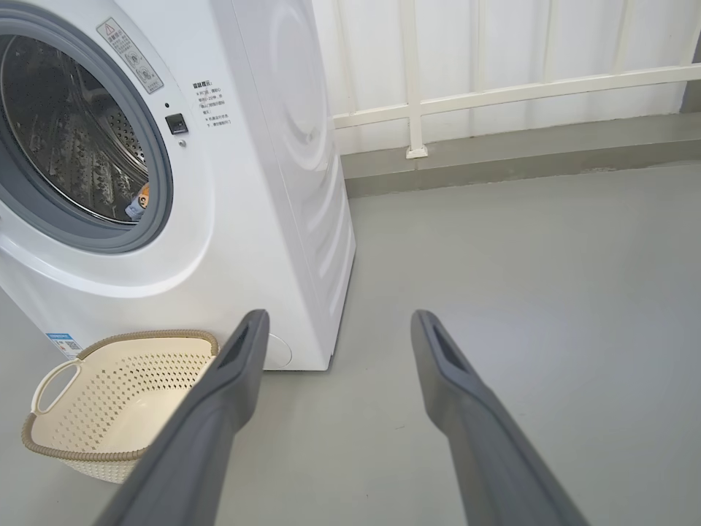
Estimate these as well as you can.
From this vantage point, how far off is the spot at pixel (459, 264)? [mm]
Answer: 837 millimeters
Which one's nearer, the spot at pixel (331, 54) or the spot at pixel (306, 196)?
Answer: the spot at pixel (306, 196)
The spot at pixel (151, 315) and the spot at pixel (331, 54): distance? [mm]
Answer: 936 millimeters
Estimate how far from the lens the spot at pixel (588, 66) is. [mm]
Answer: 1074 millimeters
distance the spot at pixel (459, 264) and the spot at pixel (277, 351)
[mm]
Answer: 471 millimeters
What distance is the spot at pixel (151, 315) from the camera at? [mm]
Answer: 585 millimeters
